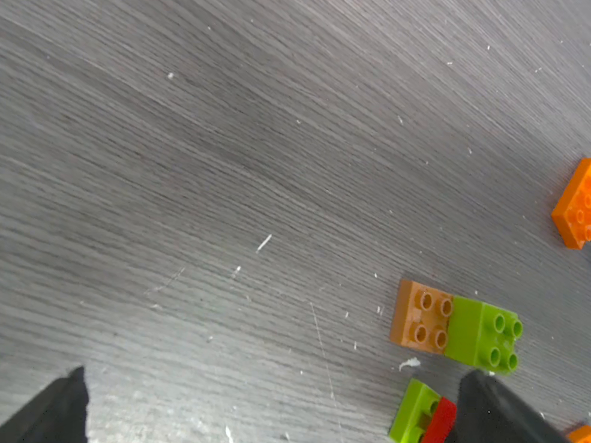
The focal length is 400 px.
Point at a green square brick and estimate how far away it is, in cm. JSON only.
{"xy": [485, 331], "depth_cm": 21.3}
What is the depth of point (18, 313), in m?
0.141
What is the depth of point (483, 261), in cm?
26.0
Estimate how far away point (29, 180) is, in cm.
14.5
